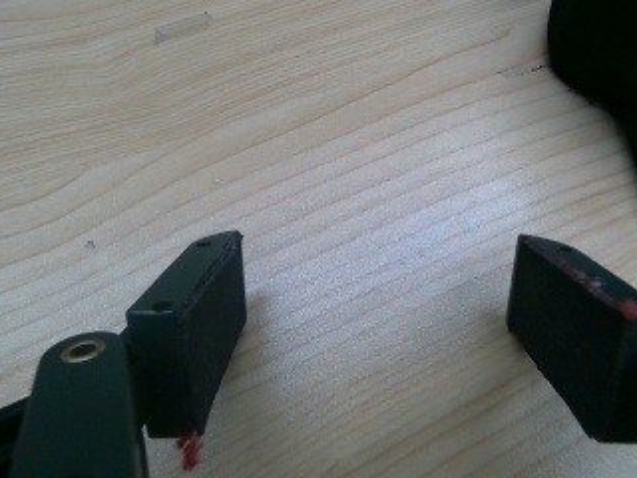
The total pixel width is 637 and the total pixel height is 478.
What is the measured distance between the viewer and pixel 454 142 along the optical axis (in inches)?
5.29

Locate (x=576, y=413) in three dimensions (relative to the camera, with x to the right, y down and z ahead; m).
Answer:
(0.043, 0.029, 0.070)

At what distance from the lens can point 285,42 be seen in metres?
0.16

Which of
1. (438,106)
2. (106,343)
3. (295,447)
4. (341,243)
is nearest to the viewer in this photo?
(106,343)

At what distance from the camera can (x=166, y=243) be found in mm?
120

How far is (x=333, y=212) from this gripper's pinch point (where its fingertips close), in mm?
21

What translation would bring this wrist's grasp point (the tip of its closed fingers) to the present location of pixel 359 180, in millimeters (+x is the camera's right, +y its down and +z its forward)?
(-2, -25, 16)

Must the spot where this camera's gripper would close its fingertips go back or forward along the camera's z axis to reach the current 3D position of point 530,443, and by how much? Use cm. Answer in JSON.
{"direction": "back", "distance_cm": 2.0}

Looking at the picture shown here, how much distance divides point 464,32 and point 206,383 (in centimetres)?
15.3

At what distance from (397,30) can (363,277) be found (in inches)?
4.03

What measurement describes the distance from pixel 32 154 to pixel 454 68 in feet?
0.46

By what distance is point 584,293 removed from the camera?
6.7 cm

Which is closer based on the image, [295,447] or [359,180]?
[295,447]

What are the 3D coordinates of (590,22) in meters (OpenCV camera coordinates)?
(0.088, -0.070, 0.135)

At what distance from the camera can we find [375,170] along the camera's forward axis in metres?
0.13

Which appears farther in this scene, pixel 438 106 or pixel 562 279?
pixel 438 106

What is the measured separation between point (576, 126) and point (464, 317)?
0.08 m

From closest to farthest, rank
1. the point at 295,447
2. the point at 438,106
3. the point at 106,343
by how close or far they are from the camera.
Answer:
the point at 106,343 < the point at 295,447 < the point at 438,106

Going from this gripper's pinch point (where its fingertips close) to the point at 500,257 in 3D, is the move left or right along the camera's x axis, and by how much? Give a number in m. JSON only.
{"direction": "right", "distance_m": 0.035}

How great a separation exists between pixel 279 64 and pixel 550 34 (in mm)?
99

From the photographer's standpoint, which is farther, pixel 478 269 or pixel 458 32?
pixel 458 32

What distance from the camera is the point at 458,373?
0.10m

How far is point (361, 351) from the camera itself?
4.11 inches

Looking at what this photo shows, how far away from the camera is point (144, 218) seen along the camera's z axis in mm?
124

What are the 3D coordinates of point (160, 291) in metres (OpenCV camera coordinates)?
(-0.026, 0.009, 0.072)

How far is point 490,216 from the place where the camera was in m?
0.12

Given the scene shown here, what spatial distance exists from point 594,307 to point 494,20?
13.9cm
